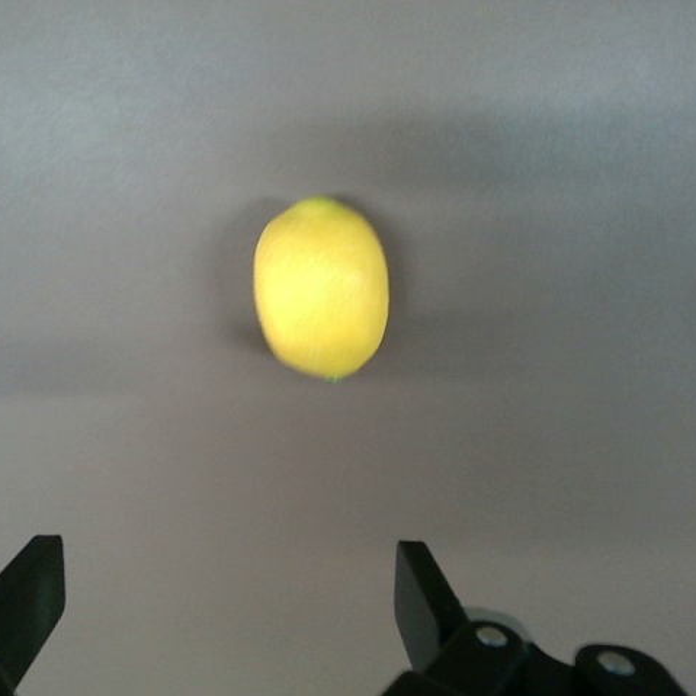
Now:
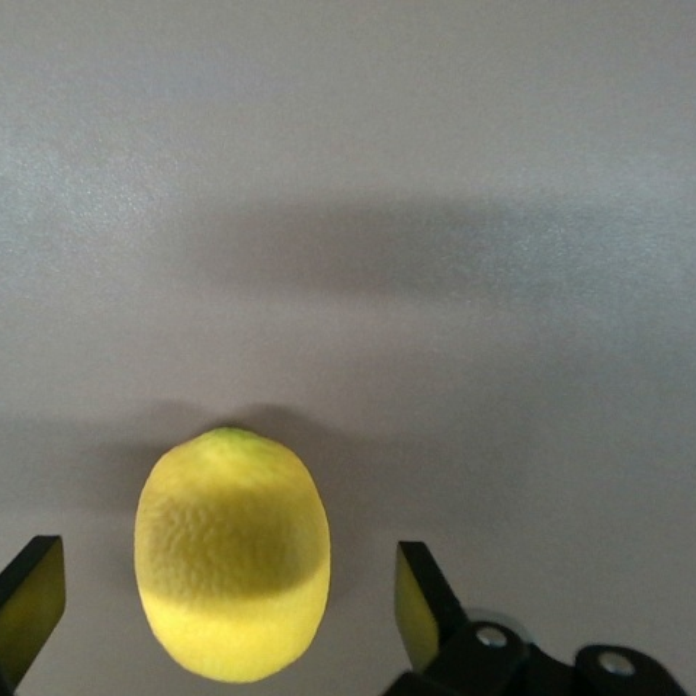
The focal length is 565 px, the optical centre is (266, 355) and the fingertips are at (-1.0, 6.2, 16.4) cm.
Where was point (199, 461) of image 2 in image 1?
[299, 216]
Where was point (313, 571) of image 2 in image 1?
[378, 287]
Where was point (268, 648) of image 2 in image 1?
[351, 340]
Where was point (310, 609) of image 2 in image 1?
[377, 315]
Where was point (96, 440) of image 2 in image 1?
[207, 222]
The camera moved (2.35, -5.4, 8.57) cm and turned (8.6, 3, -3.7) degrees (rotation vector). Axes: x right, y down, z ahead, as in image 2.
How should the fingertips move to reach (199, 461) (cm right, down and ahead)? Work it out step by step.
Same point in image 1: (299, 216)
Lens distortion: small
Corrected for the turn = (299, 216) rotated by (-8.6, -3, 3.7) degrees = (275, 305)
Parallax in y = 305 - 461 = -156 px
Pixels from centre = 305 - 355 = -50 px
Depth = (focal length × move down - pixels from centre × move ahead) / parallax = (565 × (-5.4) - (-50) × 8.57) / (-156) = (-3051 - (-428.5)) / (-156) = -2622.5 / (-156) = 16.8 cm
Right of the camera = (x - centre x) × depth / focal length = (199 - 266) × 16.8 / 565 = -2.0 cm
Down from the camera = (y - centre y) × depth / focal length = (461 - 355) × 16.8 / 565 = 3.2 cm
Offset = (right, down, depth) - fingertips = (-2.0, 3.2, 16.8) - (-1.0, 6.2, 16.4) = (-1.0, -3.0, 0.4) cm
Between the fingers? no
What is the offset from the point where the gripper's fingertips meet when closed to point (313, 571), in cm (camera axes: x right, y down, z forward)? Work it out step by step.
Same point in image 1: (378, 287)
Lens distortion: small
Corrected for the turn = (378, 287) rotated by (-8.6, -3, 3.7) degrees = (348, 379)
Parallax in y = 379 - 571 = -192 px
Pixels from centre = 379 - 355 = 24 px
Depth = (focal length × move down - pixels from centre × move ahead) / parallax = (565 × (-5.4) - 24 × 8.57) / (-192) = (-3051 - 205.68) / (-192) = -3256.68 / (-192) = 17.0 cm
Right of the camera = (x - centre x) × depth / focal length = (313 - 266) × 17.0 / 565 = 1.4 cm
Down from the camera = (y - centre y) × depth / focal length = (571 - 355) × 17.0 / 565 = 6.5 cm
Offset = (right, down, depth) - fingertips = (1.4, 6.5, 17.0) - (-1.0, 6.2, 16.4) = (2.4, 0.3, 0.6) cm
Between the fingers? maybe
